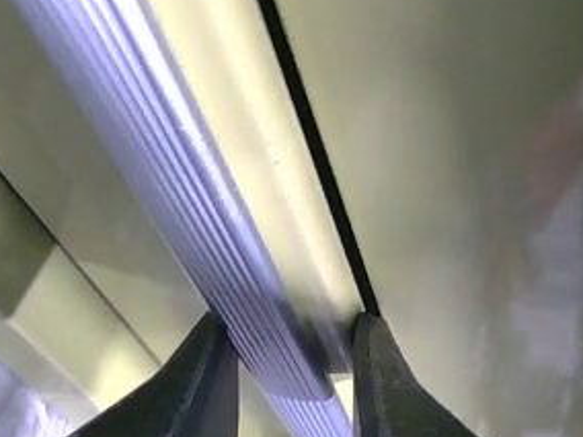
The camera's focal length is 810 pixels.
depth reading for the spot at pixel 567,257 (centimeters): 12
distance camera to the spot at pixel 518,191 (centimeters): 11
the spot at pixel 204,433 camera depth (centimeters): 9
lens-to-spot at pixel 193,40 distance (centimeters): 9
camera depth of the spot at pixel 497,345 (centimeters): 14
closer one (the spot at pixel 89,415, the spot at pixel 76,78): spot at pixel 76,78
